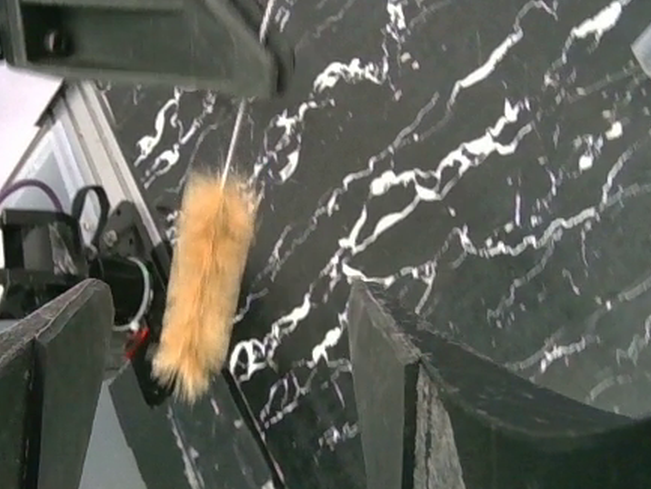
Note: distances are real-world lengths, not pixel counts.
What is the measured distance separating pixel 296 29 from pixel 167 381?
31.2cm

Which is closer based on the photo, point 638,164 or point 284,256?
point 638,164

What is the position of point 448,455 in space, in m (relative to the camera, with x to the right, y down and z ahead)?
(0.014, 0.024, 0.076)

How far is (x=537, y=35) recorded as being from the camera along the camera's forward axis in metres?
0.407

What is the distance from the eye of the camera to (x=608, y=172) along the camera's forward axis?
0.368m

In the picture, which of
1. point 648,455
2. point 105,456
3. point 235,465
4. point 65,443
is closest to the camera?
point 648,455

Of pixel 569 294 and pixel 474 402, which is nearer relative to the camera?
pixel 474 402

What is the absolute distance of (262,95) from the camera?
0.601ft

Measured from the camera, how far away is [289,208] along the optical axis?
50.1cm

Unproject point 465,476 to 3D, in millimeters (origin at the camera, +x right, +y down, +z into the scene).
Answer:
(14, 24, 71)

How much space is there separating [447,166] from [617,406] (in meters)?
0.169

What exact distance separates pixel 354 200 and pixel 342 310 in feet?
0.255

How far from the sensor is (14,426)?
8.6 centimetres

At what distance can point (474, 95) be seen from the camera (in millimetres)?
425

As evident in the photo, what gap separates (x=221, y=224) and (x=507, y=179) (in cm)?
24.1

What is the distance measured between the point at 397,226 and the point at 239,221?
241 millimetres

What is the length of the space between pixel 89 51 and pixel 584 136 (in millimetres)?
286

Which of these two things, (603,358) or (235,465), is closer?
(603,358)

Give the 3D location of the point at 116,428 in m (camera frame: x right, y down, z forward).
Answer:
(-0.187, 0.164, 0.572)

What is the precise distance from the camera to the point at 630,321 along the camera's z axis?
0.348 metres

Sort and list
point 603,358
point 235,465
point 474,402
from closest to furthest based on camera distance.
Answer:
point 474,402
point 603,358
point 235,465

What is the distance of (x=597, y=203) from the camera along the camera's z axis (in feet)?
1.208

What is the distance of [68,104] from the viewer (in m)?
0.745
